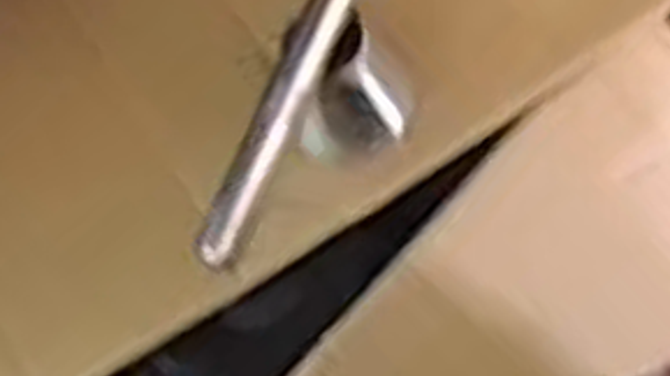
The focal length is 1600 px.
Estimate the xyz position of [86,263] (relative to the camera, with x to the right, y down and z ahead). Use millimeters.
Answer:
(-105, 32, 689)

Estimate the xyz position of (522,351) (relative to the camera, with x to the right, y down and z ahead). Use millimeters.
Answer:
(80, 70, 680)

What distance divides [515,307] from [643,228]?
0.068 metres

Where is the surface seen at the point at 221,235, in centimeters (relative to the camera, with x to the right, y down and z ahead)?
(-4.2, 1.8, 60.4)

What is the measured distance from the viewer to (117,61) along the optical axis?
0.728 meters

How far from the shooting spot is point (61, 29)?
0.738 m

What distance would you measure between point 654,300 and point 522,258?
0.064 meters

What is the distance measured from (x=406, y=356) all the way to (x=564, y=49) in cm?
14.8

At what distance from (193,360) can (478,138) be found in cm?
15.2

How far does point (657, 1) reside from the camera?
68.3cm

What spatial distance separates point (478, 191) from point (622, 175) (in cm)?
6.6

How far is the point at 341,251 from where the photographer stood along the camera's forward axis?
2.199ft

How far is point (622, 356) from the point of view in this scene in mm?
690

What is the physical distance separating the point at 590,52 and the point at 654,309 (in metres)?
0.116

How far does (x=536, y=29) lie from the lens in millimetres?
688

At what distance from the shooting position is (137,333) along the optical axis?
0.671 meters

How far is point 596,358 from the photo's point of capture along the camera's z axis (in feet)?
2.251

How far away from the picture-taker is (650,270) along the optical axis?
69.4 cm
